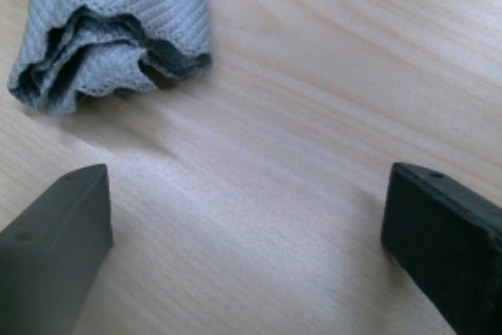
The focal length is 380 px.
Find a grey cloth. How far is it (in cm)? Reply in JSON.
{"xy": [117, 2], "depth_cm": 10.5}
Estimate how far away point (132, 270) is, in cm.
10.0
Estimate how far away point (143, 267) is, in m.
0.100
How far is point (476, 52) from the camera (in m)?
0.131
